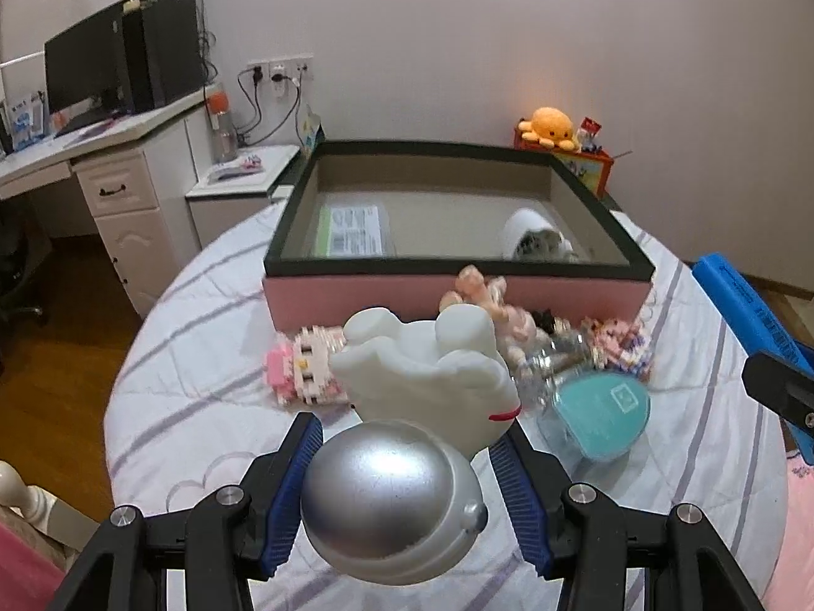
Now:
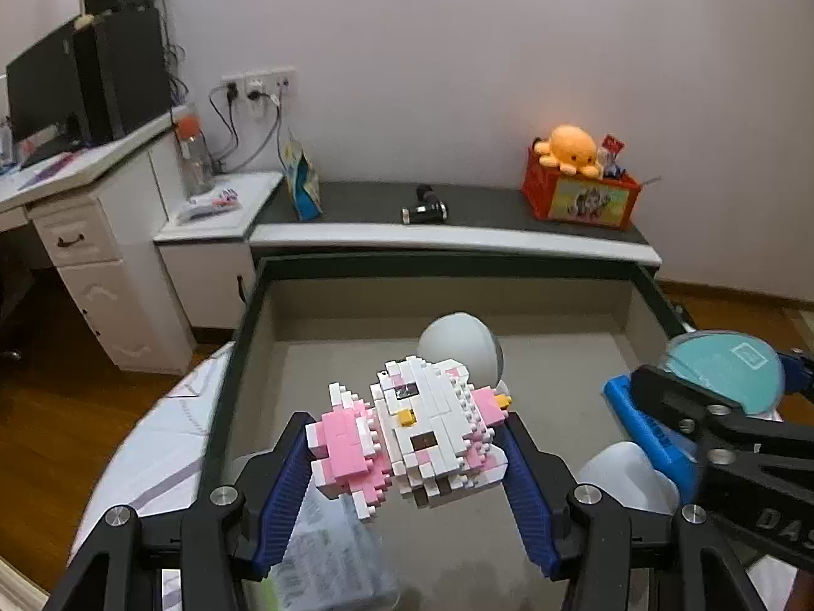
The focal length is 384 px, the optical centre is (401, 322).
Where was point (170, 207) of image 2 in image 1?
[200, 170]
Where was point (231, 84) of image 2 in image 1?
[257, 68]
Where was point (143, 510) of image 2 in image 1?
[225, 265]
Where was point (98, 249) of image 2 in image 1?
[138, 198]
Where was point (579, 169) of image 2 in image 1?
[556, 143]
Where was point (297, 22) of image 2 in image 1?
[316, 16]
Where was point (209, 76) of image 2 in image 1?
[237, 60]
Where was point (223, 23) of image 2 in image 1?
[251, 15]
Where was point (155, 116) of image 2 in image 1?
[190, 91]
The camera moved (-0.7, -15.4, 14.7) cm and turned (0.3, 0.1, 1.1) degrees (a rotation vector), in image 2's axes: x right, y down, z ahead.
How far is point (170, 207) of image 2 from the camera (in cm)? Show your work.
In image 1: (200, 170)
Lens distortion: too large to triangulate
Depth ~ 96.4 cm
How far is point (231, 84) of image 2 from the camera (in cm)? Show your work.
In image 1: (257, 68)
Lens distortion: too large to triangulate
Depth ~ 93.5 cm
